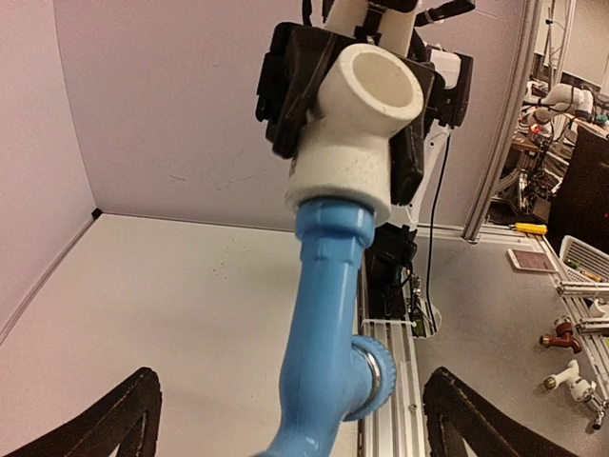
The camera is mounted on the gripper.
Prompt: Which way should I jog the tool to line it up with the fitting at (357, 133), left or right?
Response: right

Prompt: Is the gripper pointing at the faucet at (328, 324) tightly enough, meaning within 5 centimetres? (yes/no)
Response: Yes.

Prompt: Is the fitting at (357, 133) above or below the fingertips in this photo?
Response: Above.

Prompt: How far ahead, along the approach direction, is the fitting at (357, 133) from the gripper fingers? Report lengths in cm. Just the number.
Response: 4.1

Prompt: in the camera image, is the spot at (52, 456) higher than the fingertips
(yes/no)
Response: No.

